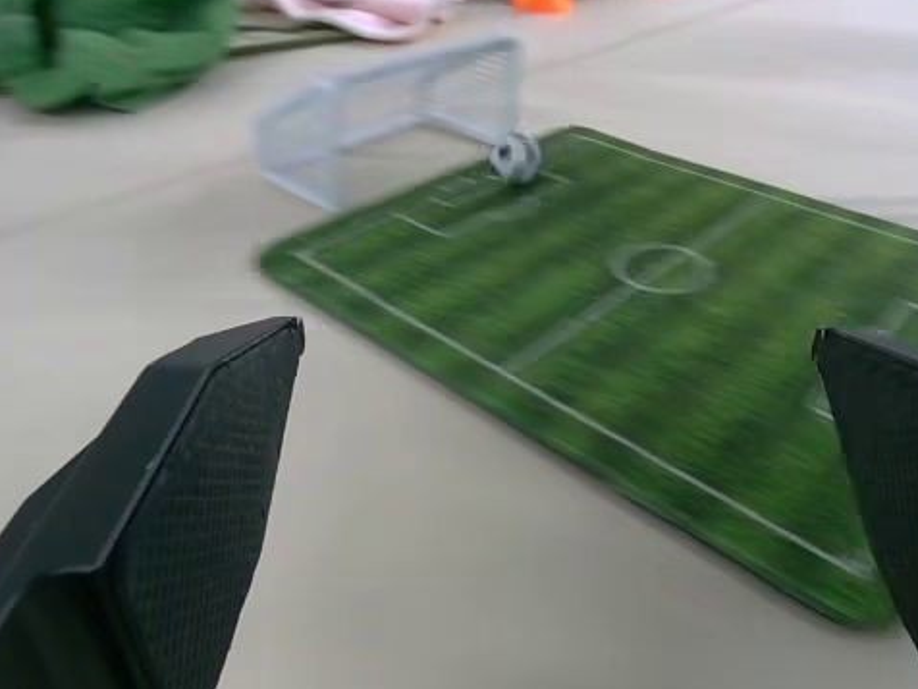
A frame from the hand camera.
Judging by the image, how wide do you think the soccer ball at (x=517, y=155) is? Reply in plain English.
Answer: Width-wise, the soccer ball at (x=517, y=155) comes in at 2.4 cm.
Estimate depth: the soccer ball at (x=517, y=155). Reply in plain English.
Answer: Along the camera's viewing axis, the soccer ball at (x=517, y=155) is 34.5 cm out.
